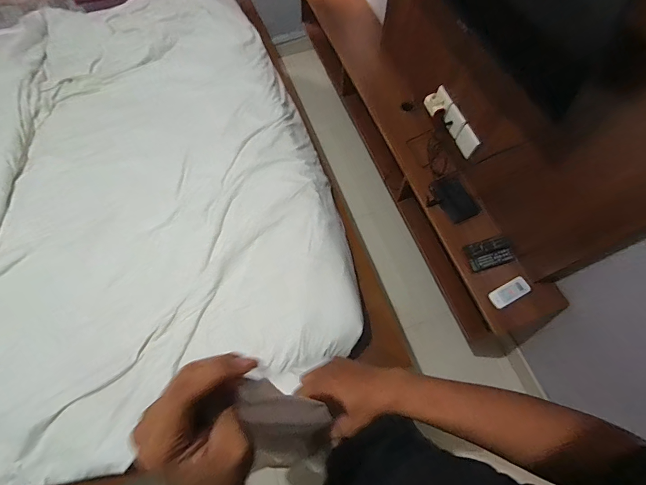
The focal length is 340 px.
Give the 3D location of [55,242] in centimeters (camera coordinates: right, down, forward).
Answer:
(-88.5, 0.2, 110.9)

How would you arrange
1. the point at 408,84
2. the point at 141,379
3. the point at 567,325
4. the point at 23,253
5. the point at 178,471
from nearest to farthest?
the point at 178,471
the point at 141,379
the point at 23,253
the point at 567,325
the point at 408,84

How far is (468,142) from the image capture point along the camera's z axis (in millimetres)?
1220

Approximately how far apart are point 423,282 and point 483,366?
47.2 centimetres

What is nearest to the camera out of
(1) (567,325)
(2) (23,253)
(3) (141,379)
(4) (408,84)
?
(3) (141,379)

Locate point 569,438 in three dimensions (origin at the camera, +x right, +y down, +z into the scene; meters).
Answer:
(0.262, 0.208, 0.355)

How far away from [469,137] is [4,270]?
5.244ft

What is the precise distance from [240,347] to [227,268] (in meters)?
0.244

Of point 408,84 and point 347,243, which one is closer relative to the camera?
point 347,243

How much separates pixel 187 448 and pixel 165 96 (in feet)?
4.709

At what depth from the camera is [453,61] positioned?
1194mm

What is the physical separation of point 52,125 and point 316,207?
1086 millimetres

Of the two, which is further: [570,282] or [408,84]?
[408,84]

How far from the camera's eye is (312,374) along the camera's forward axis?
452 mm

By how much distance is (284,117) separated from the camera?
131.1 cm

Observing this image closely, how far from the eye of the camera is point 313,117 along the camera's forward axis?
2.069 m

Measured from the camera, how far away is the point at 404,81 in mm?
1364

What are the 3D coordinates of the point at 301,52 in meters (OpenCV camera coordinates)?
(-0.143, -1.261, 2.235)

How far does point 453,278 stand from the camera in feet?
4.555

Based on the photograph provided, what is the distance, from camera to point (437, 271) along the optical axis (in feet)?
4.652

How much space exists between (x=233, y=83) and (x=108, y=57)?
0.573 metres

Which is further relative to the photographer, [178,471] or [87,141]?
[87,141]

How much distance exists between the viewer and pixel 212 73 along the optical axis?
140.6 centimetres
